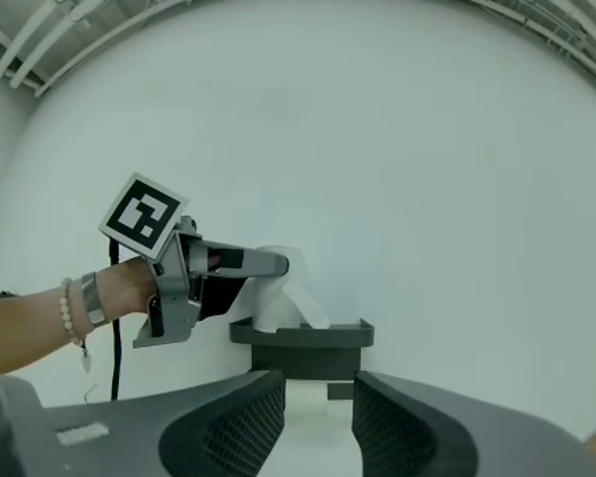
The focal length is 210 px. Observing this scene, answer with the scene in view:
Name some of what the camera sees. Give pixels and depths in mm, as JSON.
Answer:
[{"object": "holder", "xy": [300, 338], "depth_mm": 203}, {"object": "roll", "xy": [277, 293], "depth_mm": 230}]

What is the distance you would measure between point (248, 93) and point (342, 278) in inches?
17.88

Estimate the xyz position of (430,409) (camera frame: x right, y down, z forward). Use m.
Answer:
(0.044, 0.057, 0.047)

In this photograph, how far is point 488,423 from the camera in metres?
0.032

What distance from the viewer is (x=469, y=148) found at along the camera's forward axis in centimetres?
34.3

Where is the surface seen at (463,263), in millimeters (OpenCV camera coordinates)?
(275, 33, 284)

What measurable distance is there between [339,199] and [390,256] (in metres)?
0.124

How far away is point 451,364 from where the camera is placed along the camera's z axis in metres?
0.240

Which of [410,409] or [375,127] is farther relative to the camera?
[375,127]

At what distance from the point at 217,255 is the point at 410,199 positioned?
1.004 ft

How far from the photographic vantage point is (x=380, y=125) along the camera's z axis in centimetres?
37.6

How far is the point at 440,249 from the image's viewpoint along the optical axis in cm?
29.6

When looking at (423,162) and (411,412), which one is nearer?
(411,412)

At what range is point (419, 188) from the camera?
12.99 inches

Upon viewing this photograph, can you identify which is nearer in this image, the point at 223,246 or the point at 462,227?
the point at 223,246

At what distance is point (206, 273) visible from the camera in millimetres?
201

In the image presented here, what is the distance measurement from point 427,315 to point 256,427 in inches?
11.75

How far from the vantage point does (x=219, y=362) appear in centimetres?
28.8
